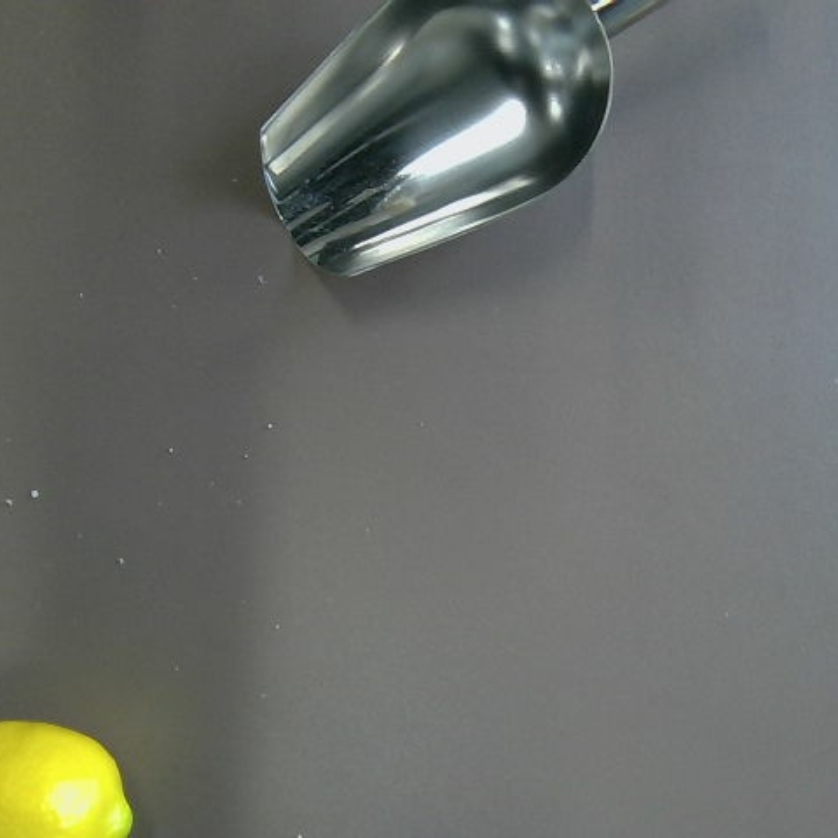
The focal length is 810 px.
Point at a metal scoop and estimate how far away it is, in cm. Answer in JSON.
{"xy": [451, 109], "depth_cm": 32.1}
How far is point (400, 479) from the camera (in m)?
0.352
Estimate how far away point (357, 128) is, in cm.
32.0
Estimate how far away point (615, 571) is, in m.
0.359
